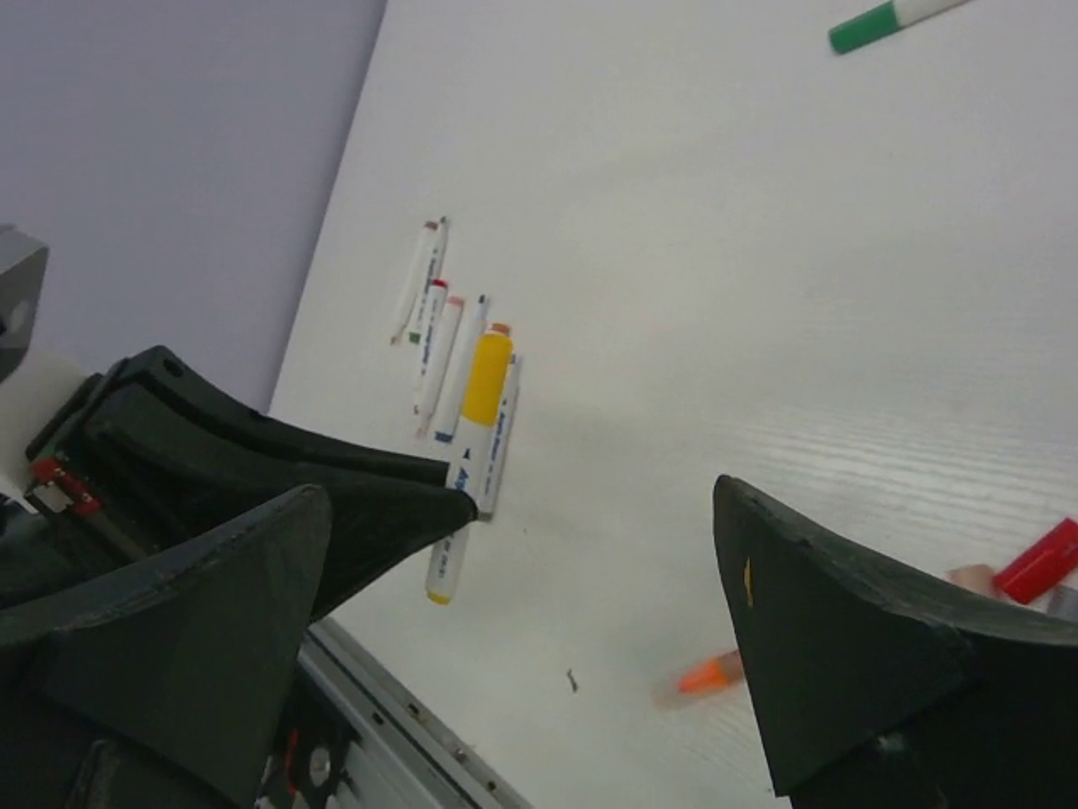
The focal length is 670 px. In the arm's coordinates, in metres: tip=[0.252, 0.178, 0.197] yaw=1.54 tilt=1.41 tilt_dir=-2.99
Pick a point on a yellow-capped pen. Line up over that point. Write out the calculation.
Yellow-capped pen: pixel (474, 412)
Where the gripper would land: (863, 589)
Error right in the image: about -0.073 m
Error up in the image: about 0.060 m
Image right, in the arm's axes = (cos(yaw), sin(yaw)) = (cos(1.54), sin(1.54)) = (0.031, 1.000)
Image up, in the arm's axes = (-sin(yaw), cos(yaw)) = (-1.000, 0.031)
Move = error right * image right + error up * image up = -0.073 * (0.031, 1.000) + 0.060 * (-1.000, 0.031) = (-0.062, -0.071) m
New position = tip + move = (0.252, 0.178) + (-0.062, -0.071) = (0.190, 0.107) m
Length of the move = sqrt((-0.062)^2 + (-0.071)^2) = 0.094 m
Lined up before moving (within 0.02 m)? 0.094 >= 0.02, so no
